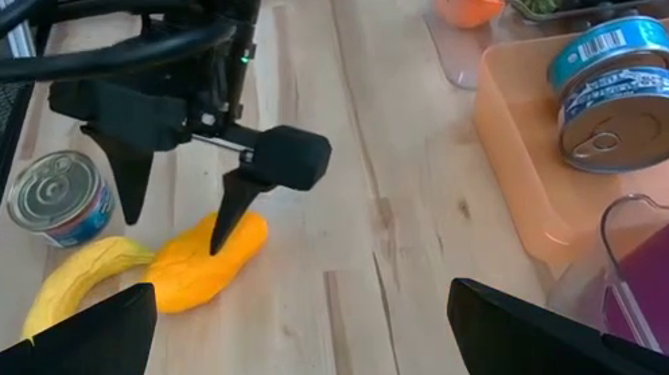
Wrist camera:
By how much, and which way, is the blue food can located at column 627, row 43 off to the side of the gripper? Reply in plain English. The TCP must translate sideways to align with the blue food can located at column 627, row 43, by 26.4 cm to the right.
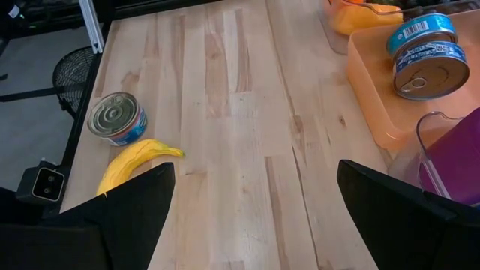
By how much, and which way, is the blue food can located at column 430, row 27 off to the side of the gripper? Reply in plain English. The TCP must translate sideways to align with the blue food can located at column 430, row 27, by 25.7 cm to the right.
